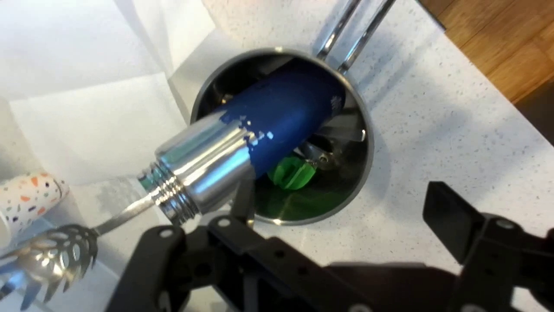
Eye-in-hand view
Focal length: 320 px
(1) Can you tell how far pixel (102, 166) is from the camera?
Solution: 0.483 m
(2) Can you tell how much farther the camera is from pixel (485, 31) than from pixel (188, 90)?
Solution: 0.696 m
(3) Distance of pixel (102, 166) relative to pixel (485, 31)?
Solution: 1.224 m
